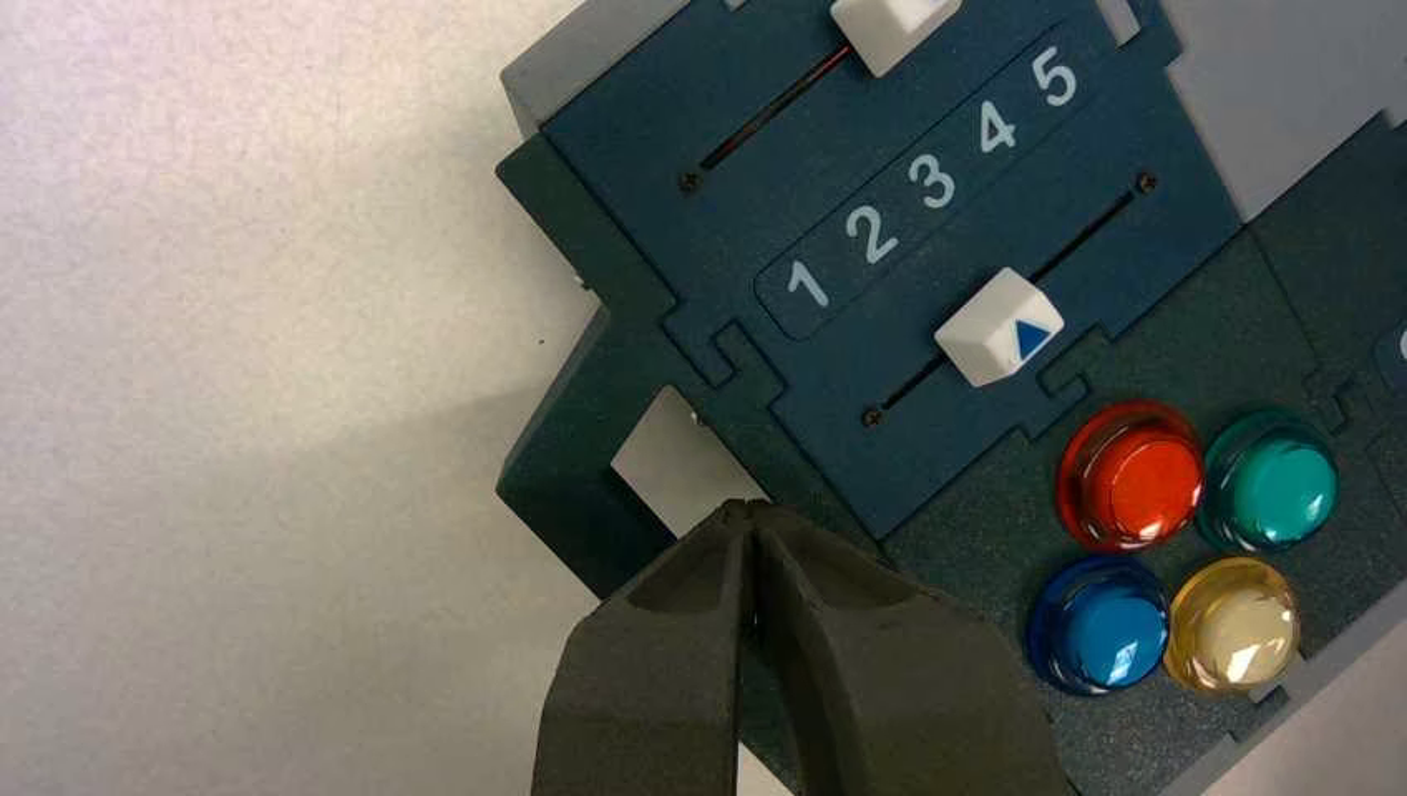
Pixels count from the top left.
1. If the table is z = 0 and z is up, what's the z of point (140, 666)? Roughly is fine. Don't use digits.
Zero centimetres
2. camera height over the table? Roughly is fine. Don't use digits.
Twenty-two centimetres
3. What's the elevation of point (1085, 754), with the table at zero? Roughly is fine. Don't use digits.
Nine centimetres
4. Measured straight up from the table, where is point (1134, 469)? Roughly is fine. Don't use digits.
Ten centimetres
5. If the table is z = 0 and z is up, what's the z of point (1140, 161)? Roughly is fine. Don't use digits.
Nine centimetres
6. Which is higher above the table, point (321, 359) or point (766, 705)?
Point (766, 705)
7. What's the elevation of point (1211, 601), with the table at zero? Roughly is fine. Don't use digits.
Nine centimetres
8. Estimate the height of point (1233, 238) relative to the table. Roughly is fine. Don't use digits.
Nine centimetres
